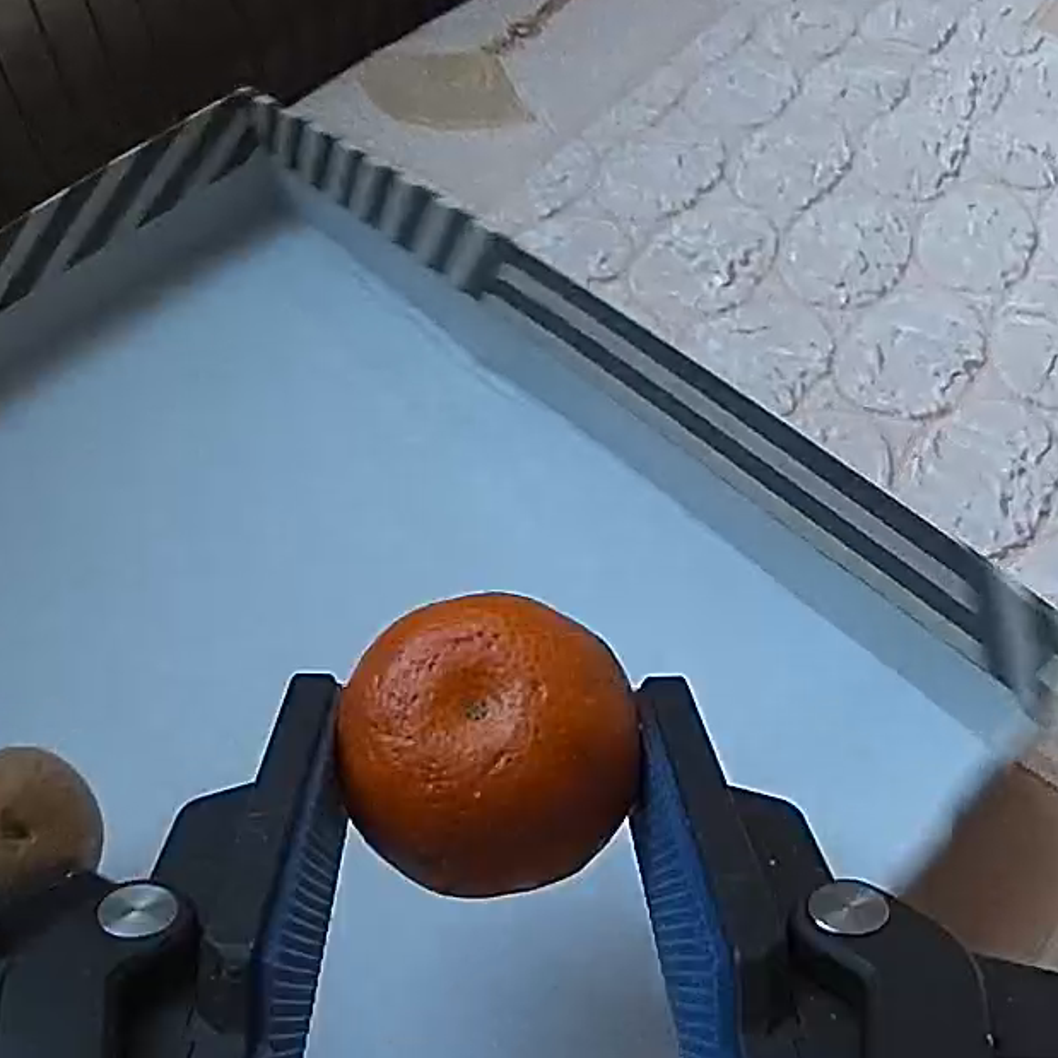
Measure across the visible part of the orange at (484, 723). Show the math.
Physical span ≈ 3.2 cm
Opposite edges: (463, 596), (512, 893)
Span in pixels = sqrt((512 - 463)^2 + (893 - 596)^2) = 301 px
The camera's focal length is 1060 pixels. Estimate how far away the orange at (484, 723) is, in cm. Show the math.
Depth = focal length * physical span / span in pixels = 1060 * 3.2 / 301 = 11.3 cm
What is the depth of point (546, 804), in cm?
9.9
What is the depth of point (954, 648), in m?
0.153
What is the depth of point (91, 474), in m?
0.221
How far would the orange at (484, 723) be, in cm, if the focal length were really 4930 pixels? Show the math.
Depth = focal length * physical span / span in pixels = 4930 * 3.2 / 301 = 52.4 cm
